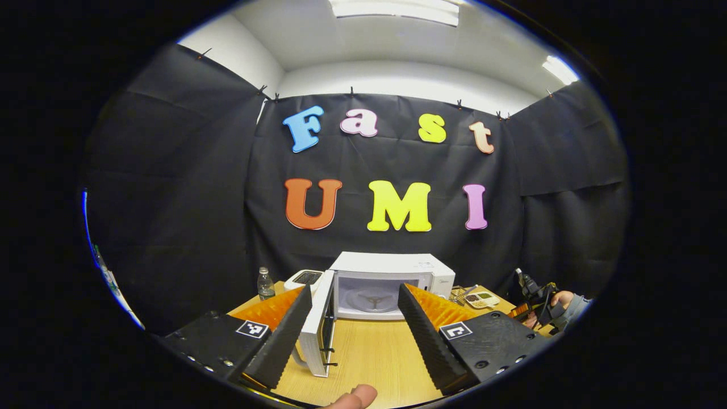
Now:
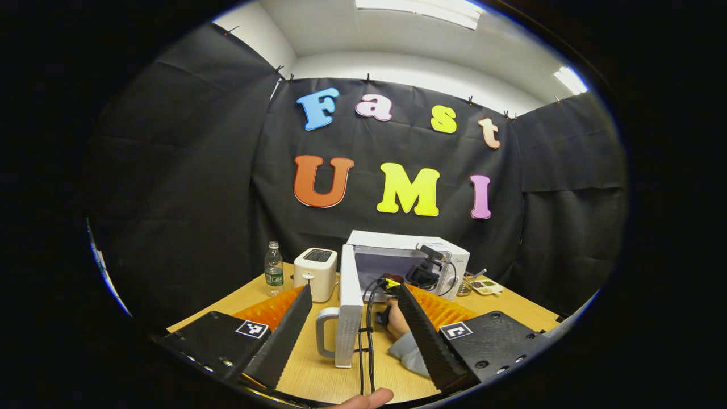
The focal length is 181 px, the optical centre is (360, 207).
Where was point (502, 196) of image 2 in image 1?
[499, 202]
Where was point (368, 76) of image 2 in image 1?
[351, 89]
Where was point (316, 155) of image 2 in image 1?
[304, 178]
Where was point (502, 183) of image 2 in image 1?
[498, 189]
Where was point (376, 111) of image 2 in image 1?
[361, 126]
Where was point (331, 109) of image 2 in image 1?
[317, 128]
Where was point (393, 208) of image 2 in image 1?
[383, 226]
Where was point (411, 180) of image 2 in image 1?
[401, 197]
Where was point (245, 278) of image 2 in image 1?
[244, 297]
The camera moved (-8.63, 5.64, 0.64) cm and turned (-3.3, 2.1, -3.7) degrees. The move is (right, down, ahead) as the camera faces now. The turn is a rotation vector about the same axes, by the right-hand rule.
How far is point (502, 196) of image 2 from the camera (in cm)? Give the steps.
In image 1: (499, 202)
Lens distortion: too large to triangulate
Depth by eye ~ 89.8 cm
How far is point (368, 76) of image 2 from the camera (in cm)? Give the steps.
In image 1: (351, 89)
Lens distortion: too large to triangulate
Depth by eye ~ 96.1 cm
